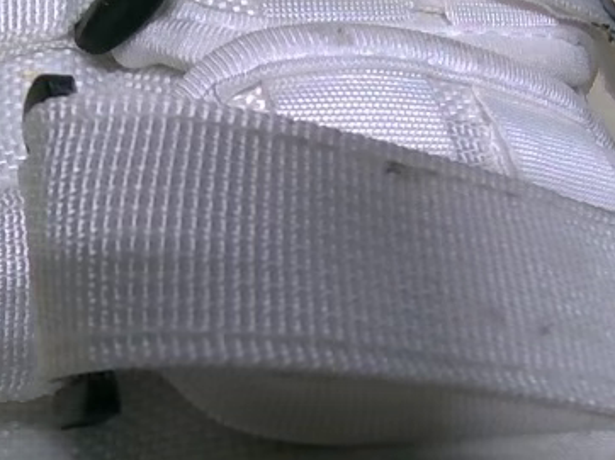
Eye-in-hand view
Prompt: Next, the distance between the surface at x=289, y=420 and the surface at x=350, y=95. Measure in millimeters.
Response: 40

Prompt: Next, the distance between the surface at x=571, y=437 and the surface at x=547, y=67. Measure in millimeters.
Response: 56

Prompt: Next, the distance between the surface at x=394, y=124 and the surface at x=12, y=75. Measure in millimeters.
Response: 48

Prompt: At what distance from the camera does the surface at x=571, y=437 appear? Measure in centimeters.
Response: 6.6

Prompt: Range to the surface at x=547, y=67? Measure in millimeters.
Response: 100

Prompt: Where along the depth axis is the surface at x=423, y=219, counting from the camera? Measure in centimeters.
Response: 6.1

